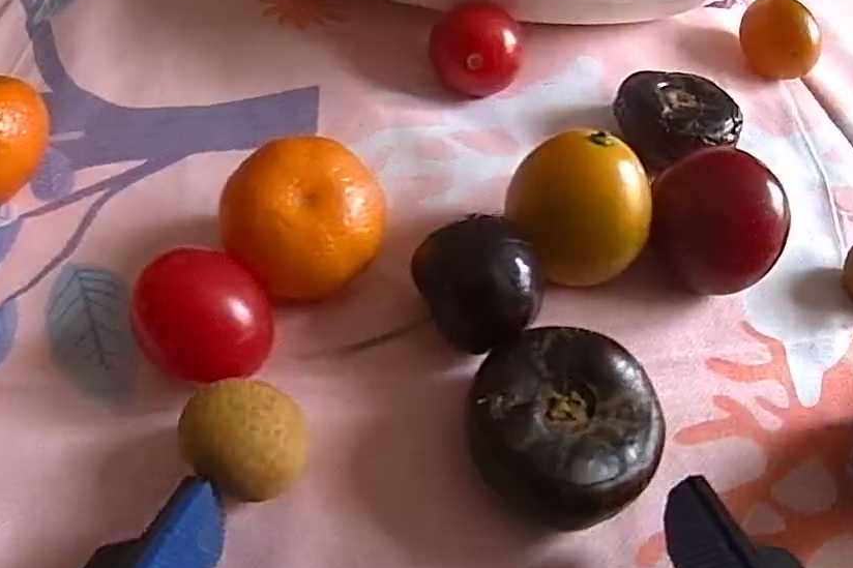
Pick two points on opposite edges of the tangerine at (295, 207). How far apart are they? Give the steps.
Actual span: about 3.7 cm
Endpoints: (246, 158), (360, 272)
Span in the image = sqrt((360 - 246)^2 + (272 - 158)^2) = 161 px
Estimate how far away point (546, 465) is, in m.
0.12
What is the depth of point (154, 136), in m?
0.18
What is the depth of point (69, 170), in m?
0.17
